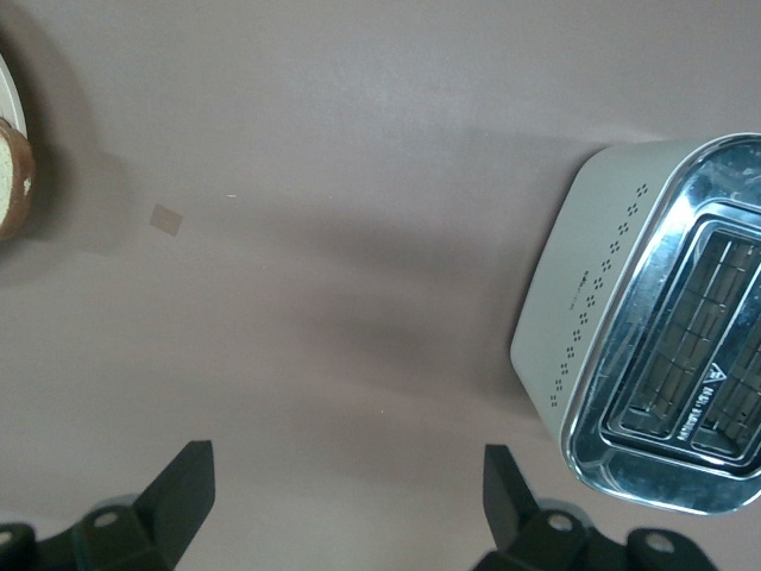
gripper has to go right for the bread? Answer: No
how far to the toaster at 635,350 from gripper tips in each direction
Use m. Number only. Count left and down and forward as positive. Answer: -0.172, -0.005, +0.126
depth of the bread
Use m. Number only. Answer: 0.393
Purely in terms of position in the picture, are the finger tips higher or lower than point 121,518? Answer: Higher
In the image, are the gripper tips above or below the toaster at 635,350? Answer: Below
